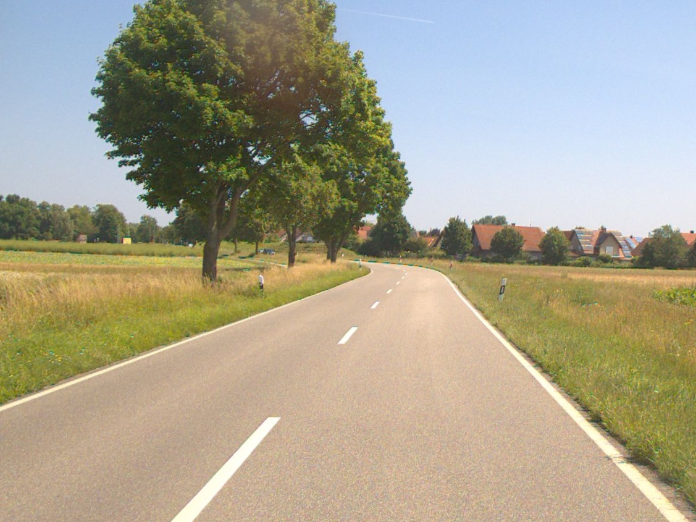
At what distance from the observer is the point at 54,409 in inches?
407

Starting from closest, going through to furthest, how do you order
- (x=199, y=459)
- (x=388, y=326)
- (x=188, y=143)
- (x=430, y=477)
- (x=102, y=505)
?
(x=102, y=505) < (x=430, y=477) < (x=199, y=459) < (x=388, y=326) < (x=188, y=143)

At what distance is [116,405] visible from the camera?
10612 mm

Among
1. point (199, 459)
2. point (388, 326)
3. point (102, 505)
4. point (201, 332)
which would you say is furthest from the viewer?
point (388, 326)

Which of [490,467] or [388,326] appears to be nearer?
[490,467]

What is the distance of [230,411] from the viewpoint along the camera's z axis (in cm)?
1006

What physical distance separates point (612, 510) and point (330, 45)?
33249 mm

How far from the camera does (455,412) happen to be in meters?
9.85

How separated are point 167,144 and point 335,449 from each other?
87.6 feet

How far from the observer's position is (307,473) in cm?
717

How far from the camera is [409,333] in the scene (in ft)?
65.6

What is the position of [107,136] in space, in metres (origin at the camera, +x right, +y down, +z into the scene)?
(-8.98, -4.45, 38.53)

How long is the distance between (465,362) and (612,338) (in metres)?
3.59

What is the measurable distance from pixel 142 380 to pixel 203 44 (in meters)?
21.8

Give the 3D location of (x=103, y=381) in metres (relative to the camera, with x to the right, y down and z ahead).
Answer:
(-2.98, 1.41, 12.61)

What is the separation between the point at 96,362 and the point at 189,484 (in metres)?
7.66

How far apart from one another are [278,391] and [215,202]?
25.5 m

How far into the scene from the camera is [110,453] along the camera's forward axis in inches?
318

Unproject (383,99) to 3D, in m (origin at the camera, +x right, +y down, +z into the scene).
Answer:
(1.29, -5.56, 36.13)

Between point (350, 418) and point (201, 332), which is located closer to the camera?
point (350, 418)

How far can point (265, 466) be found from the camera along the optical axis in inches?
291

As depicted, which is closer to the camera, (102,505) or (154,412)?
(102,505)

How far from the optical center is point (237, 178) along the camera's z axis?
1324 inches
